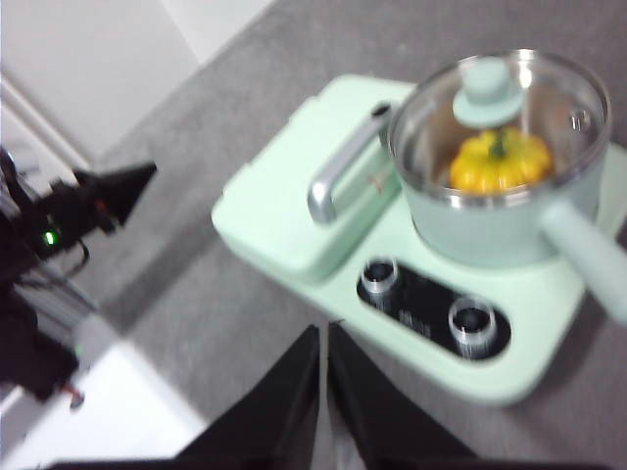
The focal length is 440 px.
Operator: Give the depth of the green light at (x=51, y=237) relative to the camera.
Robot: 43.5 cm
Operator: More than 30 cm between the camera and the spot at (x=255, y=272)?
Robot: Yes
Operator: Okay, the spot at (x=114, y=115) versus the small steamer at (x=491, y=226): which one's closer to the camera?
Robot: The small steamer at (x=491, y=226)
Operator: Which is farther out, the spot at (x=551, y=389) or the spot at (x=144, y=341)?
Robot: The spot at (x=144, y=341)
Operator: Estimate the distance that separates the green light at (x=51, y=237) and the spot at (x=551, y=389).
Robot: 46.6 cm
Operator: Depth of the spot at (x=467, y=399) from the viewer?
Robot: 36.1 cm
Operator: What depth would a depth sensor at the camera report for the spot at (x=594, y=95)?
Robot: 31.5 cm
